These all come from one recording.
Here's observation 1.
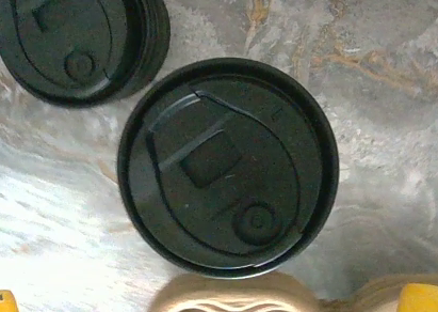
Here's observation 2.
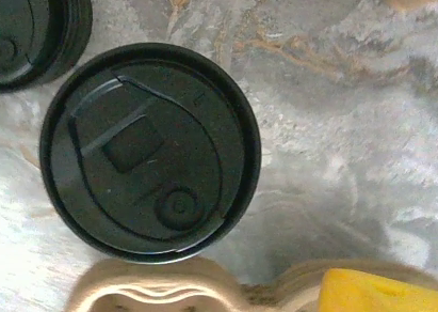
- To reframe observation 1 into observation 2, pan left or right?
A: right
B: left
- A
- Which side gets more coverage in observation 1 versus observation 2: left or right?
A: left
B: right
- A
